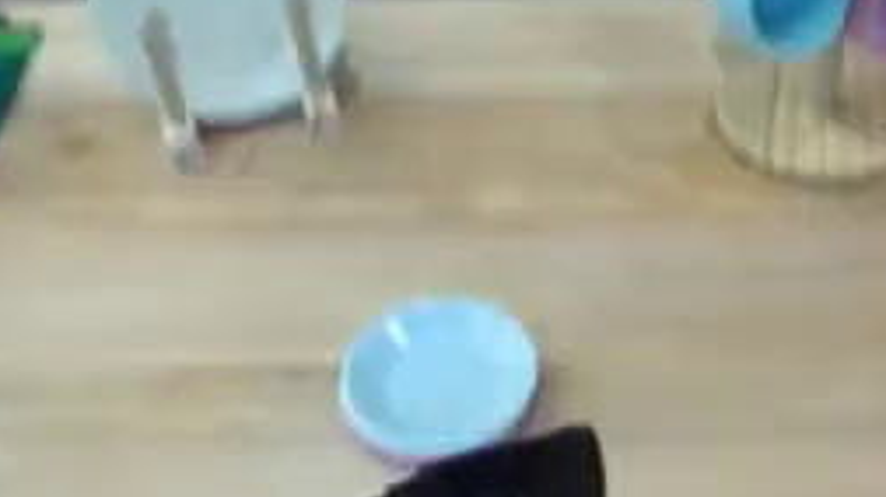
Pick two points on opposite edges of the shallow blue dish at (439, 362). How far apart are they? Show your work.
Physical size ~ 7.9 cm
Opposite edges: (341, 381), (537, 381)
Apparent size = 537 - 341 = 196 px
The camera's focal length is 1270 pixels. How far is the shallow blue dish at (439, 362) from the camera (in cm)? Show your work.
Depth = focal length * physical size / apparent size = 1270 * 7.9 / 196 = 51.2 cm
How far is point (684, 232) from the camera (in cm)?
58.6
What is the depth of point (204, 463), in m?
0.506
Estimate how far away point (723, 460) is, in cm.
50.4
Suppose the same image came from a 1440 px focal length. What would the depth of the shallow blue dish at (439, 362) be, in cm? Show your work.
Depth = focal length * physical size / apparent size = 1440 * 7.9 / 196 = 58.0 cm
